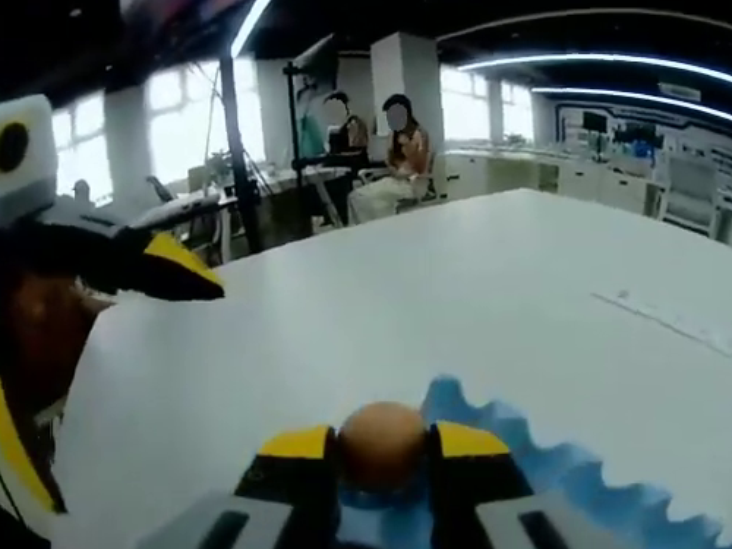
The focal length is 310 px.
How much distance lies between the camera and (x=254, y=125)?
3882 mm

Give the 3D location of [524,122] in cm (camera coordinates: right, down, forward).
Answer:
(319.3, -315.6, 511.8)

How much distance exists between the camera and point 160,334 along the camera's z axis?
303 millimetres

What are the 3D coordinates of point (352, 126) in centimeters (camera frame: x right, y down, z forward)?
(-13.2, -127.3, 243.0)

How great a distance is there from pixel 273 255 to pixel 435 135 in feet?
13.897

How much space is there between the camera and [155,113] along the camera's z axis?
2966 mm

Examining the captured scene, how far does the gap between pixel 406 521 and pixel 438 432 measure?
0.157 ft

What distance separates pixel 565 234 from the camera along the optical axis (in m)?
0.466

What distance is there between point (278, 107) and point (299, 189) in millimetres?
2963

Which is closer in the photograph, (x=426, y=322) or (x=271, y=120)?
(x=426, y=322)

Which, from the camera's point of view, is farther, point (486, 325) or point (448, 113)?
point (448, 113)

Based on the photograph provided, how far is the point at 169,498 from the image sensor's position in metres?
0.123

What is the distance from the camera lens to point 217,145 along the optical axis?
2988mm

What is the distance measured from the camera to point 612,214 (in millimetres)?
585

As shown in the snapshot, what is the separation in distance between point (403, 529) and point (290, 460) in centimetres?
6.6

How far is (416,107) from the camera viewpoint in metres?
3.713

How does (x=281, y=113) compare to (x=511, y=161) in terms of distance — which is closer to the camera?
(x=511, y=161)

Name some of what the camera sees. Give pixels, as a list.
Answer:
- blue egg tray [599,507]
